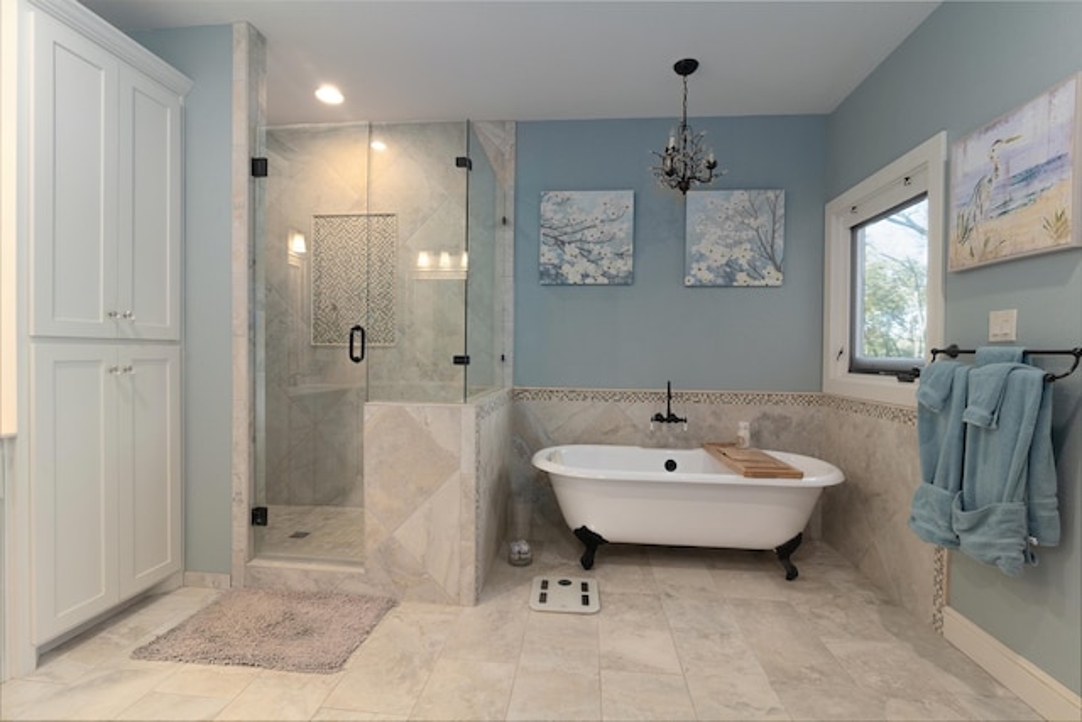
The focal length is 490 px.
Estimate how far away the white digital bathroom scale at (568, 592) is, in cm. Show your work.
Edge pixels: (530, 594), (600, 598)
Real size ≈ 32.5 cm
Size in the image = √((600 − 530)² + (598 − 594)²) = 70 px
Depth = focal length × real size ÷ size in the image = 490 × 32.5 ÷ 70 = 227.5 cm
